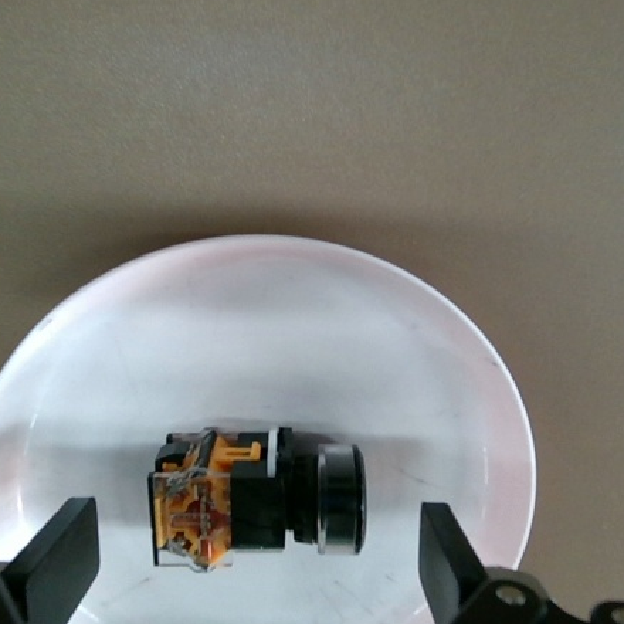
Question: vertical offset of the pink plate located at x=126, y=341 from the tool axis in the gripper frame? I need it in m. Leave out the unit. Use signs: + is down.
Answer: -0.050

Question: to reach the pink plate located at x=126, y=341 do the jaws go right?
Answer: No.

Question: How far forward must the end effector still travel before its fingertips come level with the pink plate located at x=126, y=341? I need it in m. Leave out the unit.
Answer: 0.020

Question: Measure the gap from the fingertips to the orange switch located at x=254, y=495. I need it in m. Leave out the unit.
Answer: 0.007

